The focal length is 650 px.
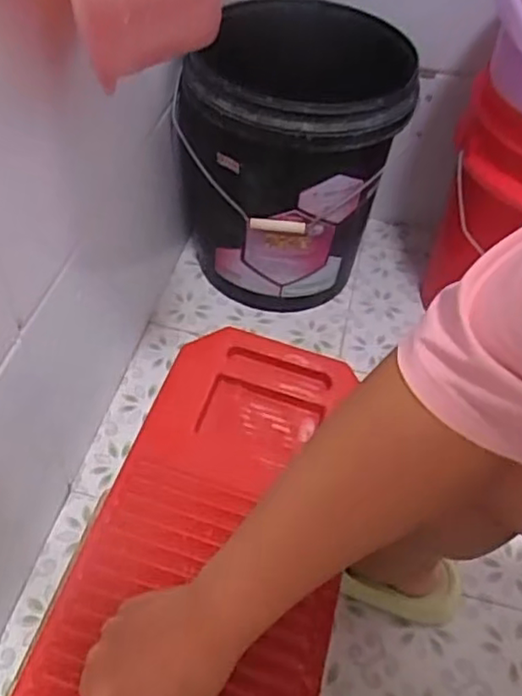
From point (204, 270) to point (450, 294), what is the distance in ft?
2.799

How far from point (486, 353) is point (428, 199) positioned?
3.597 feet

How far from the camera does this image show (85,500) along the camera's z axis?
83.2cm

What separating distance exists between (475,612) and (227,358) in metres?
0.435

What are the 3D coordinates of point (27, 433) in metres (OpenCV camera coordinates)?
(-0.270, 0.098, 0.750)

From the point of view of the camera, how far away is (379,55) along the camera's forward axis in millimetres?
1058

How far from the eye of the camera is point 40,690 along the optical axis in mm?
429

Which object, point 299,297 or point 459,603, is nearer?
point 459,603

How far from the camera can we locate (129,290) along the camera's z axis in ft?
3.416

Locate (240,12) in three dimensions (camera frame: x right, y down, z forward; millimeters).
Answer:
(-30, -498, 963)

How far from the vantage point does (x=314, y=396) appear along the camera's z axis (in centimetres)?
64.6

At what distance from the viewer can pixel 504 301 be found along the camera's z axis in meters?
0.289

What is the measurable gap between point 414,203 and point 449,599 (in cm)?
79.5

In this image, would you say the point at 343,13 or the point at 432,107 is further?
the point at 432,107

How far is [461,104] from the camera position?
3.674ft

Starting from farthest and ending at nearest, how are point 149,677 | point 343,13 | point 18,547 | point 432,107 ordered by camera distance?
point 432,107 > point 343,13 > point 18,547 > point 149,677

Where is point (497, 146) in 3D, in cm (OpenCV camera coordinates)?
(29.8, -25.4, 83.3)

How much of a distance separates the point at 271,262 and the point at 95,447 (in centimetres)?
37.5

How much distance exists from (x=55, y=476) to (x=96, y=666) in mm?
479

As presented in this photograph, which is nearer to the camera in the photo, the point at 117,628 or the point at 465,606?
the point at 117,628

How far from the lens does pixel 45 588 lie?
75.2 cm

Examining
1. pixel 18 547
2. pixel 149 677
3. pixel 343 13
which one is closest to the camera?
pixel 149 677

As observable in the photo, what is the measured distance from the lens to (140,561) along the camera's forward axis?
0.494m
